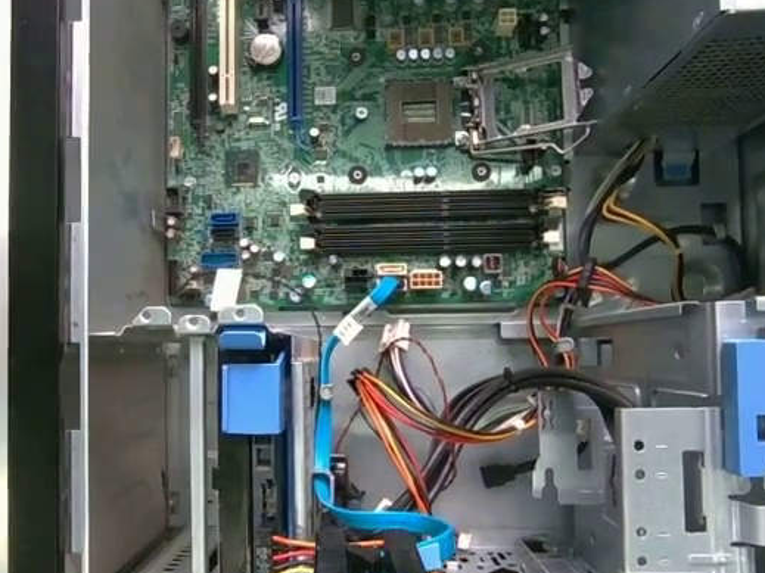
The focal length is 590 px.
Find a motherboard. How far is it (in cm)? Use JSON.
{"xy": [373, 124], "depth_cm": 36.1}
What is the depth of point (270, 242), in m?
0.362
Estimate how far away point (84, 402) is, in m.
0.213
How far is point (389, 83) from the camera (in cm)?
35.9
